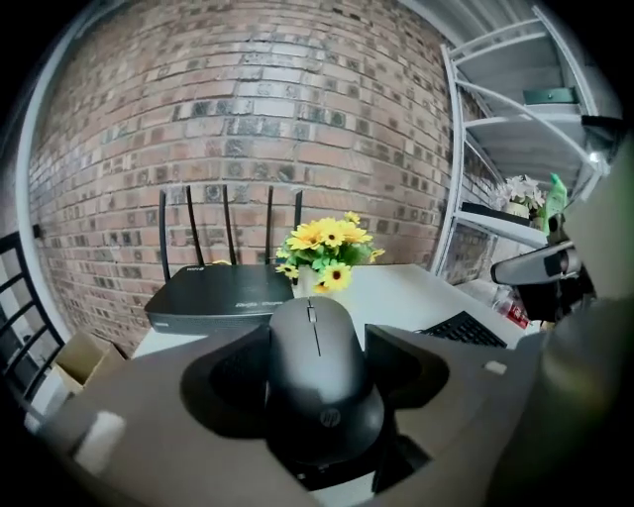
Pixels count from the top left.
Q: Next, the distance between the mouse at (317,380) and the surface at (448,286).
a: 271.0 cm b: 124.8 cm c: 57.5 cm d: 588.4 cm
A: c
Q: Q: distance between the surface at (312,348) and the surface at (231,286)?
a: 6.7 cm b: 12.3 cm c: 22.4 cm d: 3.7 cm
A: c
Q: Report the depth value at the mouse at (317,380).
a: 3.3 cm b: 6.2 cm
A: b
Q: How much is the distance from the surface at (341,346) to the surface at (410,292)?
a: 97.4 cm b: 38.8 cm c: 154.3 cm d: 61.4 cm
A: b
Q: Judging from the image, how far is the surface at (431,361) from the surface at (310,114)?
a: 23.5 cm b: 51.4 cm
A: b
